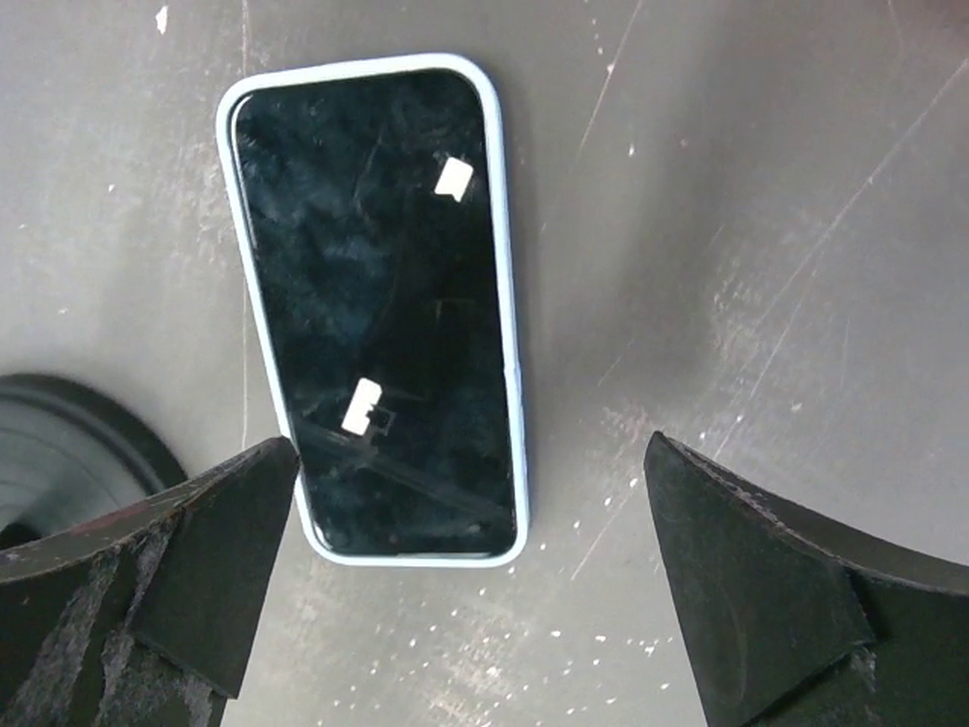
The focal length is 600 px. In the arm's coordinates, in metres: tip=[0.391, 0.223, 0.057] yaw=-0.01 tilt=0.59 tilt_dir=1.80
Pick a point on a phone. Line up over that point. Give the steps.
Phone: at (365, 165)
Going straight down, the gripper lands at: (484, 410)
Gap right in the image ≈ -0.032 m
Gap up in the image ≈ 0.068 m
Image right, in the arm's axes = (cos(yaw), sin(yaw)) = (cos(-0.01), sin(-0.01)) = (1.000, -0.010)
Image up, in the arm's axes = (-sin(yaw), cos(yaw)) = (0.010, 1.000)
Move = gap right × image right + gap up × image up = -0.032 × (1.000, -0.010) + 0.068 × (0.010, 1.000) = (-0.031, 0.068) m
Goal = tip + move = (0.391, 0.223) + (-0.031, 0.068) = (0.360, 0.291) m
Length of the move = √((-0.031)² + 0.068²) = 0.075 m
Lined up already (within 0.02 m)? 0.075 ≥ 0.02, so no
